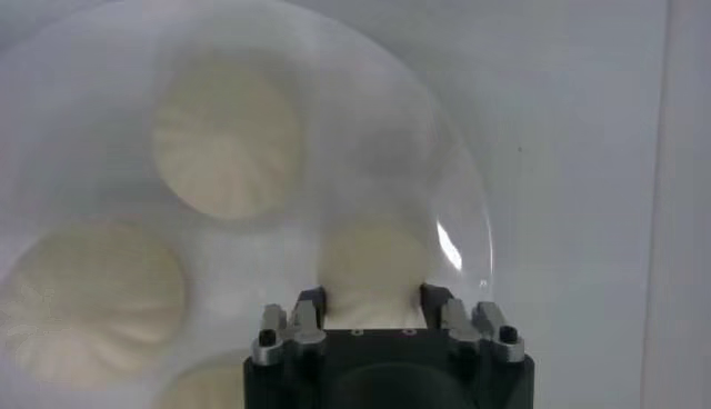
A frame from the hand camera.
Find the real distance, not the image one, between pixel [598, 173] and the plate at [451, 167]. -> Approx. 15.5 centimeters.
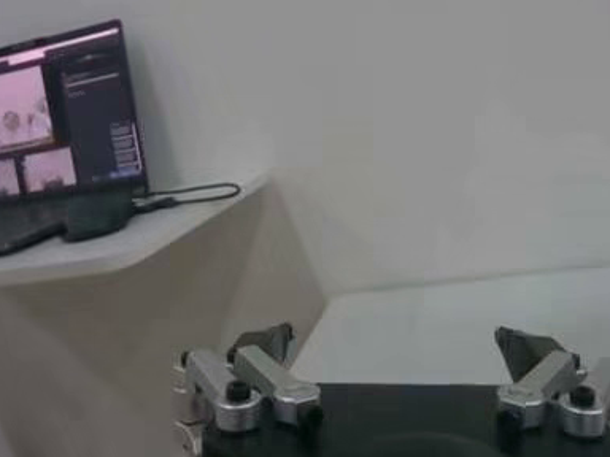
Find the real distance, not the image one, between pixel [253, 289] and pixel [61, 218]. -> Approx. 30.7 centimeters.
